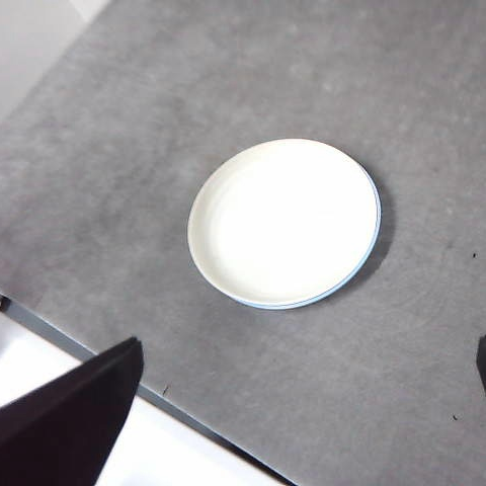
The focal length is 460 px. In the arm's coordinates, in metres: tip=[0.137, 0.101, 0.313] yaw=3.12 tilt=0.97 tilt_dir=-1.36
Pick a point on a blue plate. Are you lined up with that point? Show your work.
Blue plate: at (373, 215)
Where the gripper would land, going straight down: (424, 471)
Error right in the picture ≈ -0.019 m
Error up in the picture ≈ 0.231 m
Picture right, in the arm's axes = (cos(yaw), sin(yaw)) = (cos(3.12), sin(3.12)) = (-1.000, 0.022)
Picture up, in the arm's axes = (-sin(yaw), cos(yaw)) = (-0.022, -1.000)
Move = error right * picture right + error up * picture up = -0.019 * (-1.000, 0.022) + 0.231 * (-0.022, -1.000) = (0.014, -0.231) m
Target = tip + move = (0.137, 0.101) + (0.014, -0.231) = (0.151, -0.130) m
Distance to move = sqrt(0.014^2 + (-0.231)^2) = 0.231 m
Lined up (within 0.02 m)? 0.231 >= 0.02, so no
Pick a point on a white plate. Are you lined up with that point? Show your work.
White plate: at (282, 222)
Where the gripper would land, going straight down: (424, 471)
Error right in the picture ≈ -0.119 m
Error up in the picture ≈ 0.244 m
Picture right, in the arm's axes = (cos(yaw), sin(yaw)) = (cos(3.12), sin(3.12)) = (-1.000, 0.022)
Picture up, in the arm's axes = (-sin(yaw), cos(yaw)) = (-0.022, -1.000)
Move = error right * picture right + error up * picture up = -0.119 * (-1.000, 0.022) + 0.244 * (-0.022, -1.000) = (0.114, -0.247) m
Target = tip + move = (0.137, 0.101) + (0.114, -0.247) = (0.251, -0.146) m
Distance to move = sqrt(0.114^2 + (-0.247)^2) = 0.272 m
Lined up (within 0.02 m)? 0.272 >= 0.02, so no
